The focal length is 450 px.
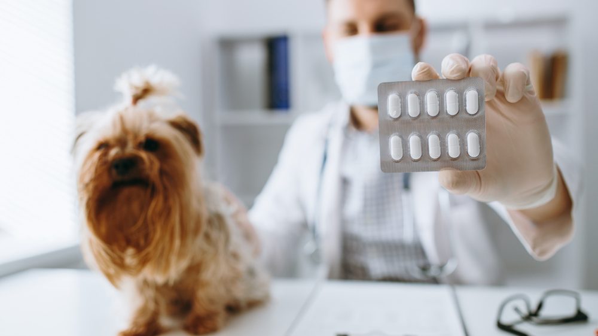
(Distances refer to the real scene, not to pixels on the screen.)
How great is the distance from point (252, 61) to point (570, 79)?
150cm

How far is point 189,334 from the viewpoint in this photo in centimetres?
79

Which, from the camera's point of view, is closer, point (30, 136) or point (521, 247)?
point (30, 136)

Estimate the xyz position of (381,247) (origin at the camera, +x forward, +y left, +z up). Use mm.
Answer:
(1409, -257, -249)

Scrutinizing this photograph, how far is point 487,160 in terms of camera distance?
0.53 m

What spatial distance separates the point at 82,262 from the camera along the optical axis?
1490mm

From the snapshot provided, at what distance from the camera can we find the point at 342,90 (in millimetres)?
1271

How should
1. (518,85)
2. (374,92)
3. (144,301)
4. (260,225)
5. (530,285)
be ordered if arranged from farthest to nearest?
(530,285) > (260,225) > (374,92) > (144,301) > (518,85)

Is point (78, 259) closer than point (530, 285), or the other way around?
point (78, 259)

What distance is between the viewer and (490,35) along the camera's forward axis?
7.23 feet

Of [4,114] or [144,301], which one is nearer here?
[144,301]

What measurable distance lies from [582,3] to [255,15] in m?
1.66

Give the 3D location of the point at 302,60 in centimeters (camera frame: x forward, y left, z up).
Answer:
(224, -2, 53)

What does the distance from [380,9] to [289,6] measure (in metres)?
1.28

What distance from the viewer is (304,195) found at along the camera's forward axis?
158 cm

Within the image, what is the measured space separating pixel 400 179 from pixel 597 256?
4.78 ft

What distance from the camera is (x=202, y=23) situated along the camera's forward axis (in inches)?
92.7

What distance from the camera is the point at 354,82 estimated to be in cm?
115

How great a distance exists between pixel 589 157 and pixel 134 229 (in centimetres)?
227

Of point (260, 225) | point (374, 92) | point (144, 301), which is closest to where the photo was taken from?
point (144, 301)

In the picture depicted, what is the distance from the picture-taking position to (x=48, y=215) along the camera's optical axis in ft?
4.54

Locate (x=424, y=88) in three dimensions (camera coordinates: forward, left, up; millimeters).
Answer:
(444, -124, 78)

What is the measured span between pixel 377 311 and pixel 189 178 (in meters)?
0.46
